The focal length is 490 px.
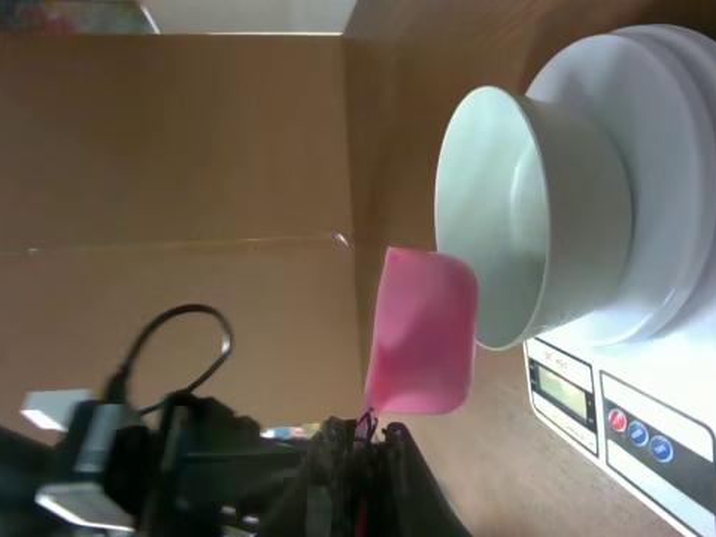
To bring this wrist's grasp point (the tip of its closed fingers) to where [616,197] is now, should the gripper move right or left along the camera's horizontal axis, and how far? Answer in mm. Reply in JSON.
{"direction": "right", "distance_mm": 98}

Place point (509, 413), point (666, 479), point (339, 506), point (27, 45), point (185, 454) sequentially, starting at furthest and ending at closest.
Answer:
point (27, 45) → point (509, 413) → point (185, 454) → point (666, 479) → point (339, 506)

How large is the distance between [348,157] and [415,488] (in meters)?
0.97

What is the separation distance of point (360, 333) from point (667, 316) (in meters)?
0.87

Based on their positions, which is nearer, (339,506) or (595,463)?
(339,506)

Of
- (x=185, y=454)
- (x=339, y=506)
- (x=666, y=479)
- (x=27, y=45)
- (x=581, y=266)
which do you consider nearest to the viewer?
(x=339, y=506)

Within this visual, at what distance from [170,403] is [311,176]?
2.461 feet

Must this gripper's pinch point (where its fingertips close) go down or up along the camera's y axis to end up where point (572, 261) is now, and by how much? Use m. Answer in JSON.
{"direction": "up", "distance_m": 0.037}

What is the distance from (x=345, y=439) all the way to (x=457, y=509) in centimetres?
52.8

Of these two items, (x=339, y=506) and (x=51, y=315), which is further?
(x=51, y=315)

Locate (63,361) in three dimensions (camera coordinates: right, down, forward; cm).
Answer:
(-57.0, 18.1, 95.3)

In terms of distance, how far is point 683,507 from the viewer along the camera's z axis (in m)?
0.20

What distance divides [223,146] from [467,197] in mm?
780

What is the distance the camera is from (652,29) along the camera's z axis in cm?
19.3

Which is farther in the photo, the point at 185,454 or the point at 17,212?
the point at 17,212

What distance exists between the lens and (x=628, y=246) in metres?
0.19

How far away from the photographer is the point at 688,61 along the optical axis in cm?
17.4

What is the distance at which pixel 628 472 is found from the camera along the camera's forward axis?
0.24 metres

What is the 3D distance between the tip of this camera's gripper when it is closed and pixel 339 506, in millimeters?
34

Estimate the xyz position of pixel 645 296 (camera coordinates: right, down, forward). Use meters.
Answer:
(0.114, 0.011, 0.188)

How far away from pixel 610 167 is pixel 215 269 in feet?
2.88

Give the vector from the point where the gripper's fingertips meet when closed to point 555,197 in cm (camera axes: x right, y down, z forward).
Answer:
(6.7, -6.0, 7.4)

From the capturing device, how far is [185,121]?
94.2 centimetres

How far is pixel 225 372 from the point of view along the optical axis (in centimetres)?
100.0

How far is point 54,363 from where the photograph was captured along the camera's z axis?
95.2cm

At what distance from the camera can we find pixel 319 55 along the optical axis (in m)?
0.97

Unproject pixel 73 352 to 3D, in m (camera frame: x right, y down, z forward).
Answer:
(-0.550, 0.163, 0.954)
